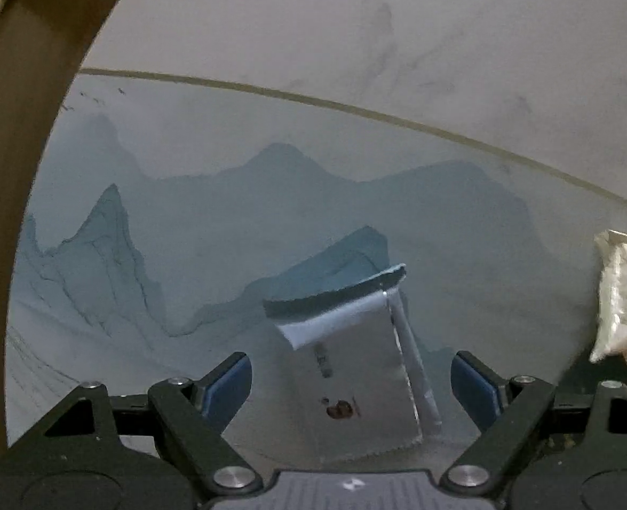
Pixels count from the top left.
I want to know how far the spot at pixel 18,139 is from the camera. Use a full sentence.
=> The z-distance from the camera to the spot at pixel 18,139 is 29.3cm.
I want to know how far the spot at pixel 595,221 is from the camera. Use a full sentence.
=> The z-distance from the camera to the spot at pixel 595,221 is 16.7cm.
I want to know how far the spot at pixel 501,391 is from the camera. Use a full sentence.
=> The z-distance from the camera to the spot at pixel 501,391 is 9.7cm.
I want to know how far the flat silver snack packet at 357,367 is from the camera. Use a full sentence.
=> The z-distance from the camera to the flat silver snack packet at 357,367 is 16.1cm.
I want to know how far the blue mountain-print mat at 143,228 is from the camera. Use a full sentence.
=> The z-distance from the camera to the blue mountain-print mat at 143,228 is 19.0cm.
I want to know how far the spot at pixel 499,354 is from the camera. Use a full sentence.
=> The z-distance from the camera to the spot at pixel 499,354 is 17.3cm.
